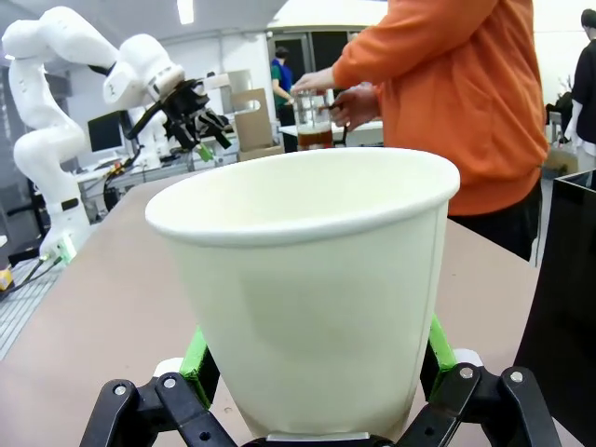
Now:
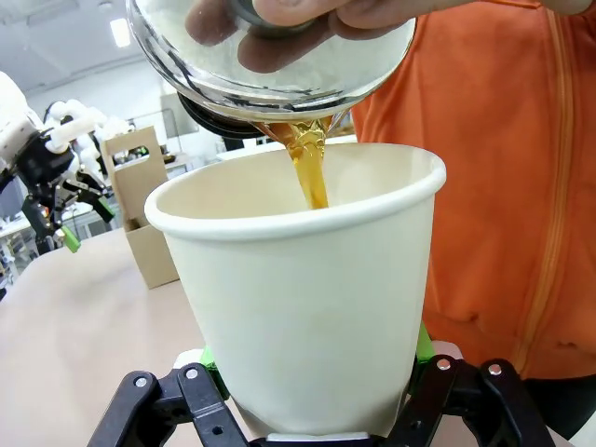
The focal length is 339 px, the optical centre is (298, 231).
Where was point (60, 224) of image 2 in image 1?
[198, 141]
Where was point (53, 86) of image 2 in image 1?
hidden
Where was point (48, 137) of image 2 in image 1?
[200, 83]
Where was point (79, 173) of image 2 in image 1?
[207, 113]
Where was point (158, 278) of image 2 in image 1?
hidden
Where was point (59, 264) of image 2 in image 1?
[163, 186]
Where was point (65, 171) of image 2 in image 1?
[200, 109]
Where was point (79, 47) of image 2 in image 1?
[144, 22]
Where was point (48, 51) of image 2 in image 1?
[115, 23]
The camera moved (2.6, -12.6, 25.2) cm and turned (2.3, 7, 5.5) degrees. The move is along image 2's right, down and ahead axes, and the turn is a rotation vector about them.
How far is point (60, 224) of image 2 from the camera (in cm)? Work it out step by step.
In image 1: (198, 141)
Lens distortion: too large to triangulate
Depth by eye: about 38.9 cm
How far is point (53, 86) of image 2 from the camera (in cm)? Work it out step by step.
In image 1: hidden, so can't triangulate
Depth by eye: about 459.3 cm
